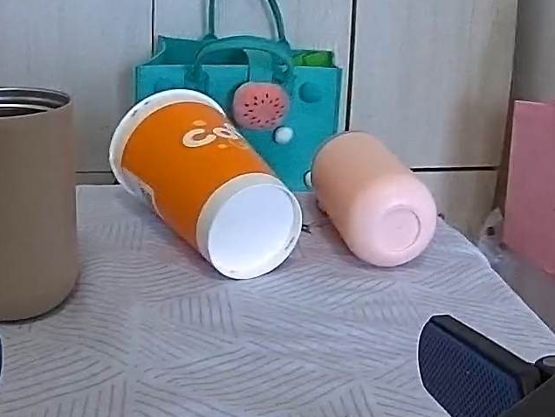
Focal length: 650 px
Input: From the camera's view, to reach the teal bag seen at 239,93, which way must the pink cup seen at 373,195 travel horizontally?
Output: left
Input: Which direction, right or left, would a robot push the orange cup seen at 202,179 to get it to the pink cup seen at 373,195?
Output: right
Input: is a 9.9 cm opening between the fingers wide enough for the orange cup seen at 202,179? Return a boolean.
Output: true
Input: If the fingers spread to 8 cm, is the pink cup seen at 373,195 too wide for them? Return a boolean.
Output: false
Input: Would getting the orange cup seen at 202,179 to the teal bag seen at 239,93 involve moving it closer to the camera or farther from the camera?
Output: farther
